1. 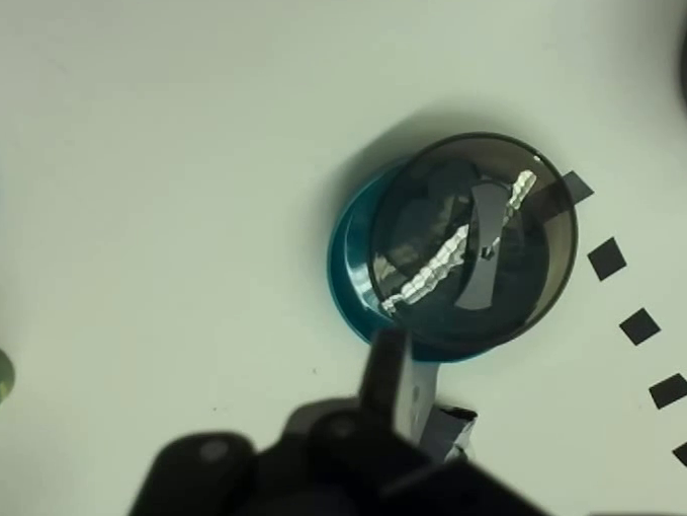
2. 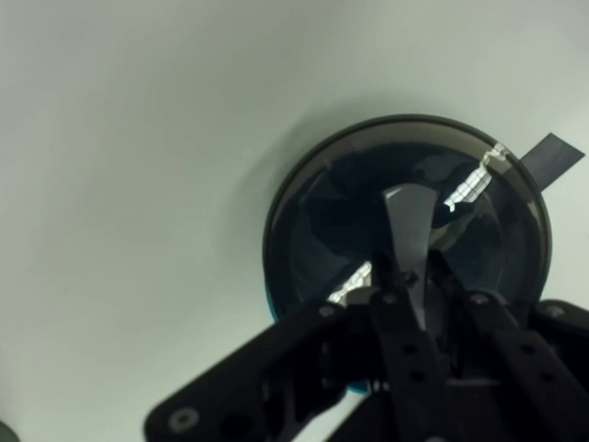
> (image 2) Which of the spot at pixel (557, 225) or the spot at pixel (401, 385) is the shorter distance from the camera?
Comparing the spot at pixel (557, 225) and the spot at pixel (401, 385), the smaller distance from the camera belongs to the spot at pixel (401, 385).
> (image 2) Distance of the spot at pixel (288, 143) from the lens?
The distance from the camera to the spot at pixel (288, 143) is 19.9 centimeters.
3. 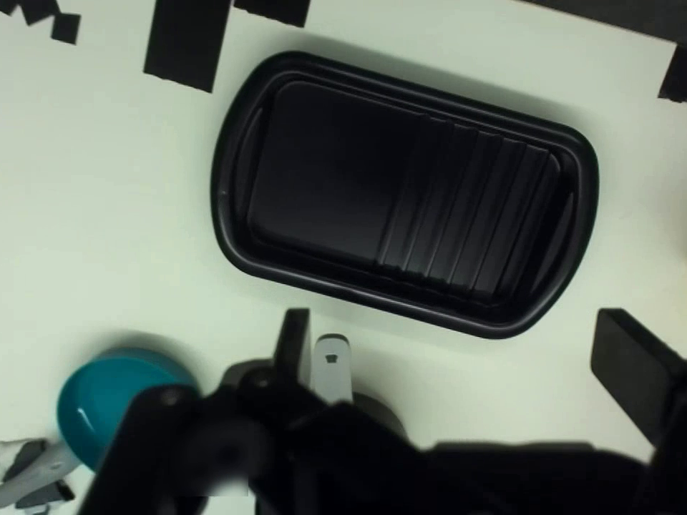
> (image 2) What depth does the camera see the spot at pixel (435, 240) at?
The depth at the spot at pixel (435, 240) is 18.0 centimeters.
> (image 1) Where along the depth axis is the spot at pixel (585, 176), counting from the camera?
The spot at pixel (585, 176) has a depth from the camera of 38.4 centimeters.
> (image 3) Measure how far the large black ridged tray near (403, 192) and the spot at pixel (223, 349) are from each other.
The estimated distance from the spot at pixel (223, 349) to the large black ridged tray near (403, 192) is 18.9 centimeters.
